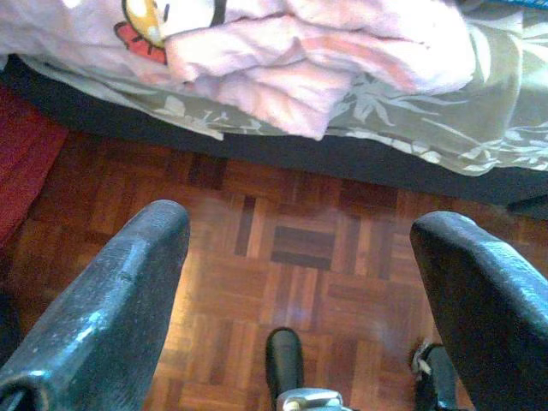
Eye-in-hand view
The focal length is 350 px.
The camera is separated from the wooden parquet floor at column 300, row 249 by 0.732 m.
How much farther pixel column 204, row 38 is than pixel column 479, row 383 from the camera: 0.239 m.
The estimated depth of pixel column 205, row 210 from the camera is 0.735 m.
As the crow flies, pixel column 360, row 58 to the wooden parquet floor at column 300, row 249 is 0.484 m.
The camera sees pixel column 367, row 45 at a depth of 0.291 m.
